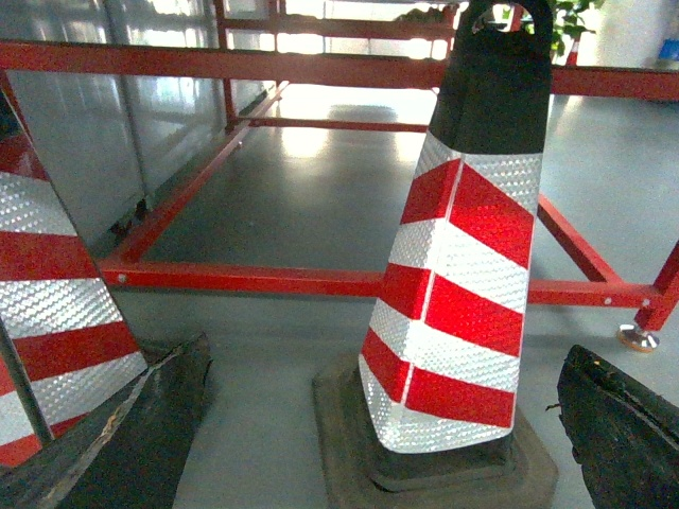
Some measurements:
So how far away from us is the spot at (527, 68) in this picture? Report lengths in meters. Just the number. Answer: 0.416
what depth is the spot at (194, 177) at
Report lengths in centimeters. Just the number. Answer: 135.6
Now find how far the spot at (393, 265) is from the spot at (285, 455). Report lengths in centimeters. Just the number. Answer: 36.3
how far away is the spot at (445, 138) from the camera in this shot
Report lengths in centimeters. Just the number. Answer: 46.0
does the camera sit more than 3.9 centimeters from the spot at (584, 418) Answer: yes
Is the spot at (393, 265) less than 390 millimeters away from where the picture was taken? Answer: no
